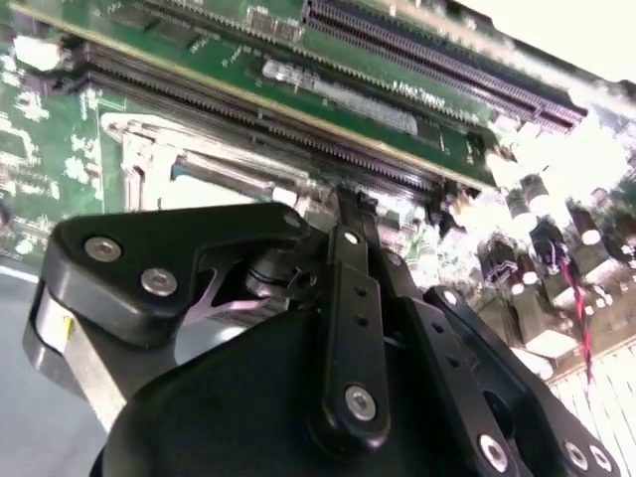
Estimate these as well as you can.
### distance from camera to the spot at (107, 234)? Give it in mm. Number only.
76

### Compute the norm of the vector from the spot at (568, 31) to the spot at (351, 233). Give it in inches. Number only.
3.1

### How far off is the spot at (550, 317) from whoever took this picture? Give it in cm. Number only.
16.6

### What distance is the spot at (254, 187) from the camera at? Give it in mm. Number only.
158

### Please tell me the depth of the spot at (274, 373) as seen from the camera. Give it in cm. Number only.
7.0

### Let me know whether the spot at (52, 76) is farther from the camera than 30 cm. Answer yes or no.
No

